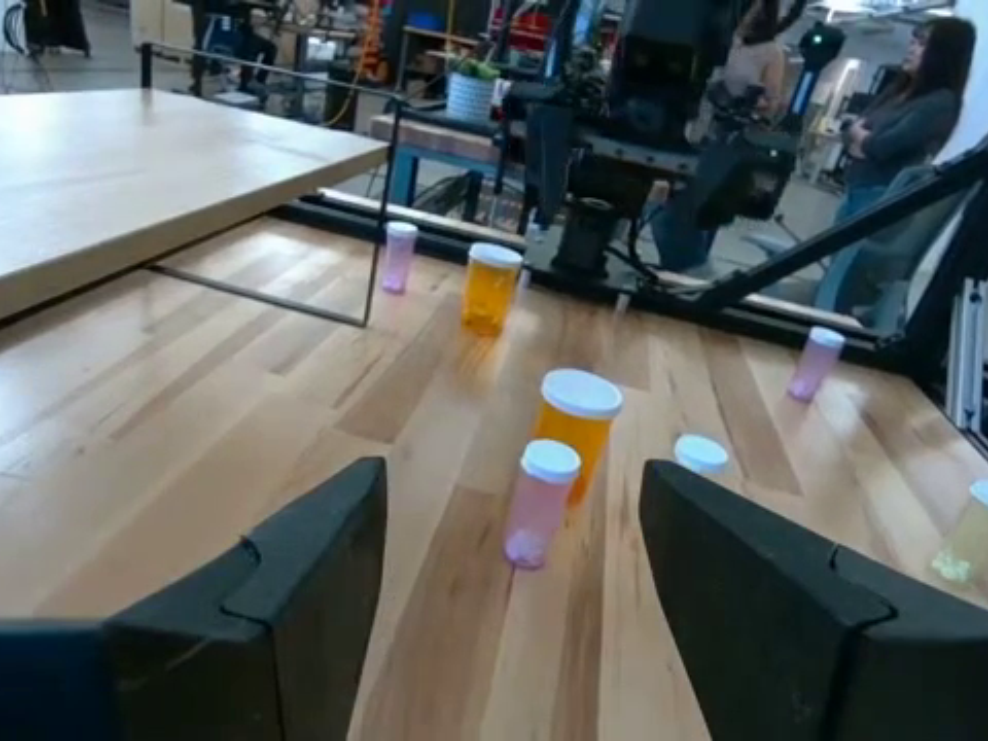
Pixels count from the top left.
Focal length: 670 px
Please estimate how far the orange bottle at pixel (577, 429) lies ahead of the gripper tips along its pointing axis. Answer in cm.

Approximately 21.8cm

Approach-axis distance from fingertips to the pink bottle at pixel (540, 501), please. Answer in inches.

Approximately 7.0in

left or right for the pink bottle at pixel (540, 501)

Right

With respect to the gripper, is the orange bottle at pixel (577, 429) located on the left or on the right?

Right

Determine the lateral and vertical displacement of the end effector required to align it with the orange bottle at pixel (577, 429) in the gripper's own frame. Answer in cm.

Right by 4.6cm / down by 8.7cm

